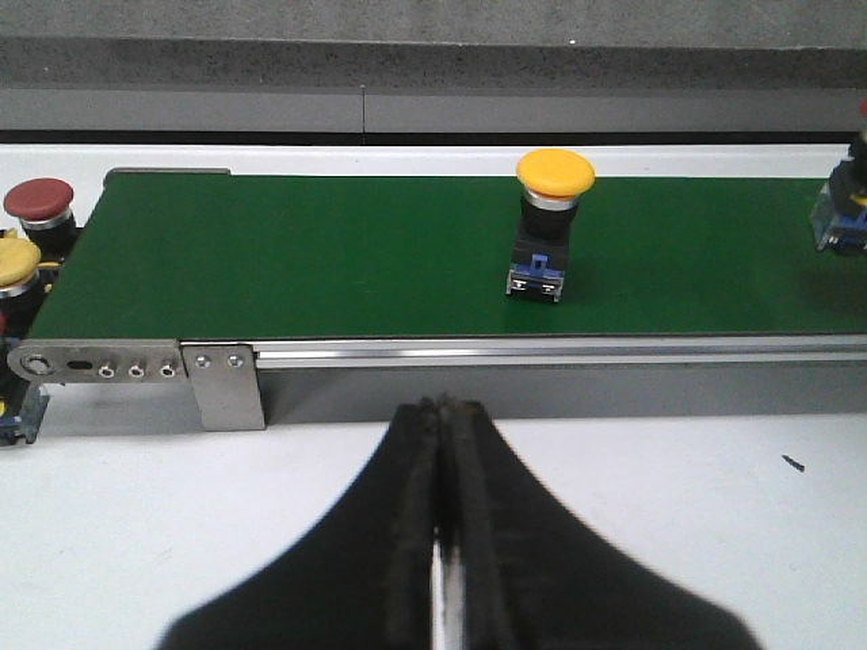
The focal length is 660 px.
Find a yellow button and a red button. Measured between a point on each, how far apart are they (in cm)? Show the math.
Yellow button: at (552, 172), depth ≈ 33.2 cm
Red button: at (37, 199), depth ≈ 40.0 cm
Offset in the image plane ≈ 29.6 cm
Depth offset = 40.0 − 33.2 = 6.8 cm
Distance = √(offset in the image plane² + depth offset²) = √(29.6² + 6.8²) = 30.4 cm
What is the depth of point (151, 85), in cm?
55.7
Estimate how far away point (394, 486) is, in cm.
8.7
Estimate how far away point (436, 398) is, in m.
0.397
